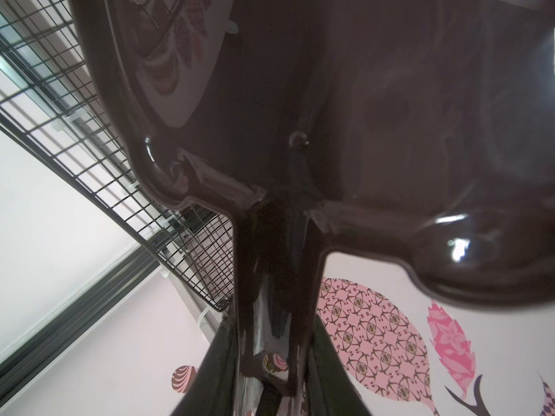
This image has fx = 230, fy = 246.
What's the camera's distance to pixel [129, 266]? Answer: 0.336 meters
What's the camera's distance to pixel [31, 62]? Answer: 0.172 meters
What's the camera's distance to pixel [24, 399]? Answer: 0.282 meters
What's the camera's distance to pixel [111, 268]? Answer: 0.329 meters
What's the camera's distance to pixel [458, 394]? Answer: 0.234 meters
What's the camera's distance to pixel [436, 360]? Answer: 0.251 meters
